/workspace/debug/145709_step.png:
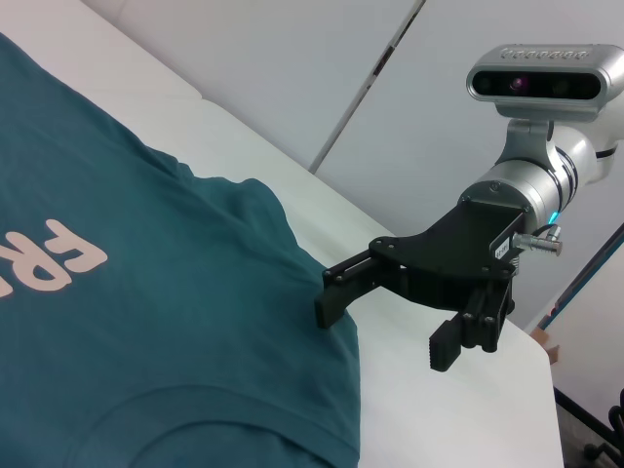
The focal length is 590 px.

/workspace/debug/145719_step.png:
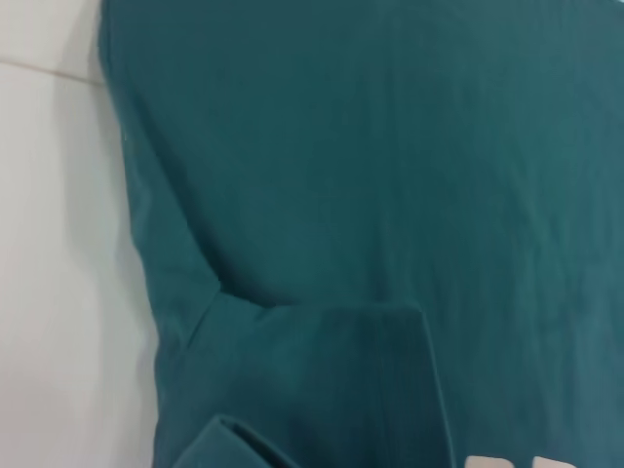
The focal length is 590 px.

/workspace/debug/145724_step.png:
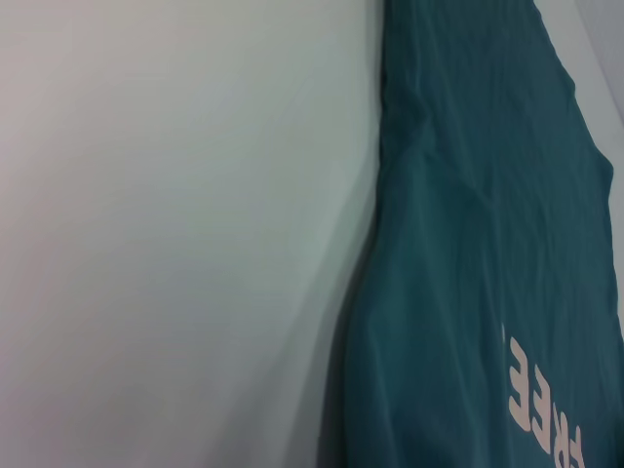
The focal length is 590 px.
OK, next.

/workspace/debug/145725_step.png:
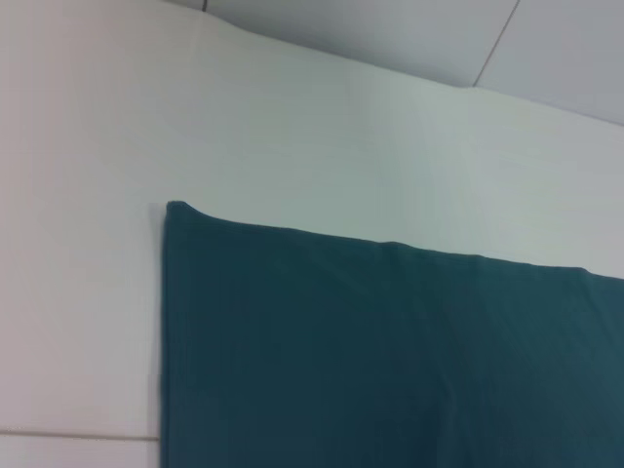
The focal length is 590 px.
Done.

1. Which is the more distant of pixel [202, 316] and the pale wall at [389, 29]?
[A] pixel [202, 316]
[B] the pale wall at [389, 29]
B
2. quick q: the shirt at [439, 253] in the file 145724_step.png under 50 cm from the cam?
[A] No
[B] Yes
B
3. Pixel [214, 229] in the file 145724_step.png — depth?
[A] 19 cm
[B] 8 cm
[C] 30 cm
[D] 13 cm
A
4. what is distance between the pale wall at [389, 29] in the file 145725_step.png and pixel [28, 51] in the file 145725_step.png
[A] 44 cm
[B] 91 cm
A
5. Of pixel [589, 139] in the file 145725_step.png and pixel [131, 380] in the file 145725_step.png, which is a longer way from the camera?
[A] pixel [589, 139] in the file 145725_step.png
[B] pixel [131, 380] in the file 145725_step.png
A
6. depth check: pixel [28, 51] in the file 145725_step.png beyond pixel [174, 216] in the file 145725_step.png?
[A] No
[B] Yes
B
